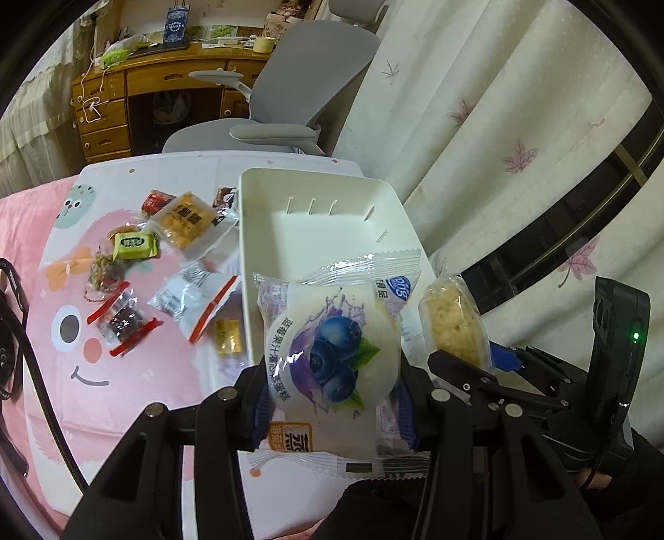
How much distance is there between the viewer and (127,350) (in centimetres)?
23.4

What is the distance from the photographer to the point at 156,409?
0.06 meters

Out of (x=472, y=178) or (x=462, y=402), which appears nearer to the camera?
(x=462, y=402)

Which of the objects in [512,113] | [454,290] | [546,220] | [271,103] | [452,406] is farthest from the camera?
[271,103]

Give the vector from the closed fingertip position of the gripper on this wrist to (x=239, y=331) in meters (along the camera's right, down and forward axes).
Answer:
(-0.107, 0.023, 0.152)

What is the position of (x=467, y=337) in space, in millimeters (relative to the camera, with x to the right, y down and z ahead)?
(99, 40, 163)

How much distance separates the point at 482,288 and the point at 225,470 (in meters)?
0.60

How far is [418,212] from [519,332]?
0.844 feet

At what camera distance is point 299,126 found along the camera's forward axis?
57.3 centimetres

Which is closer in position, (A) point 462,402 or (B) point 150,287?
(A) point 462,402

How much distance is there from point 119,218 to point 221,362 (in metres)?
0.30

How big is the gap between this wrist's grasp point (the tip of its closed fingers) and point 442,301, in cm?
9.4

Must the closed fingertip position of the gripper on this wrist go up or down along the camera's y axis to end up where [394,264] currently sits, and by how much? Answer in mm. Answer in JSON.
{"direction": "up", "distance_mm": 44}

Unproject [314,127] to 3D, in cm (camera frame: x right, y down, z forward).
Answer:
(-5.1, -49.1, 71.0)

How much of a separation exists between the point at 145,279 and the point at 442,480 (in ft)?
1.23

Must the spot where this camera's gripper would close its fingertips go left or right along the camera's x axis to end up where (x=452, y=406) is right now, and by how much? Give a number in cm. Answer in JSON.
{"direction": "right", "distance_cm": 3.9}

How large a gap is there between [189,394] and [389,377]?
0.26 metres

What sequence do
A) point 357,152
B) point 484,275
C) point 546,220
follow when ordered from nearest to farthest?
point 546,220 → point 484,275 → point 357,152

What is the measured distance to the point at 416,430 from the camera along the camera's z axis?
0.07 meters

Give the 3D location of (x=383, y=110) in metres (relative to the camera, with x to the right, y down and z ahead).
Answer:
(0.121, -0.390, 0.481)

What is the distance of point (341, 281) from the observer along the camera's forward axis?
0.11 meters

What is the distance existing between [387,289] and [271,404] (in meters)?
0.07

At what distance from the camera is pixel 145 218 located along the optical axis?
31.3cm

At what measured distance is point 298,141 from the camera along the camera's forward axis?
0.58 meters

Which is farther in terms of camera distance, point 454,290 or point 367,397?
point 454,290

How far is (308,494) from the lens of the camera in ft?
0.73

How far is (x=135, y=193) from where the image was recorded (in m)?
0.34
